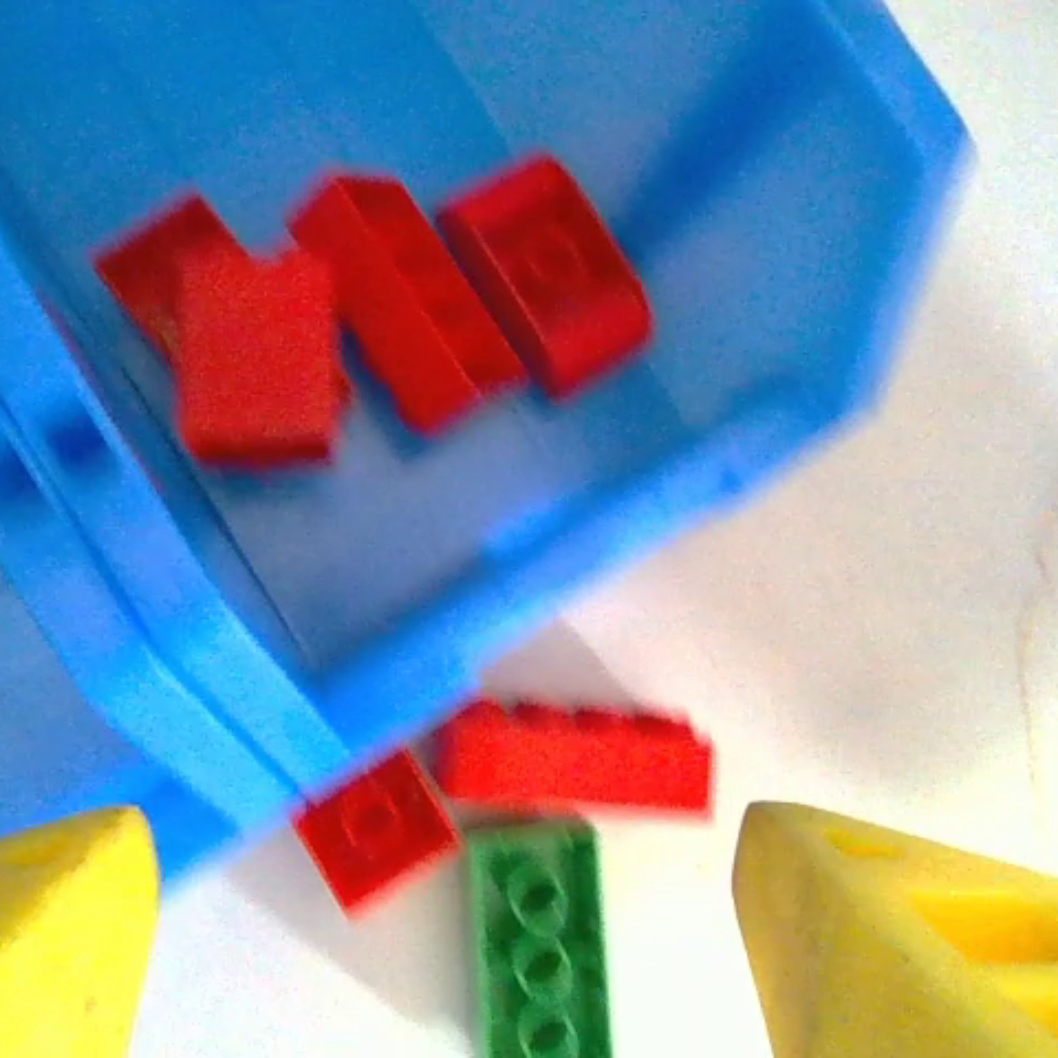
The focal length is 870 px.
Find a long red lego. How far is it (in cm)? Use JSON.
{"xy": [571, 754], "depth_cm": 20.2}
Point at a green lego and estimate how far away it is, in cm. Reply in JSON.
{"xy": [536, 948], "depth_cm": 20.4}
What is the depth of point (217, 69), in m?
0.237
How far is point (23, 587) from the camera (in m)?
0.114
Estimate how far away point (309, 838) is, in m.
0.200
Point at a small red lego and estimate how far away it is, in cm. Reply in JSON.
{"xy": [369, 829], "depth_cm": 20.2}
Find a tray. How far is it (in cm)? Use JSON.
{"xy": [695, 494], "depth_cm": 18.8}
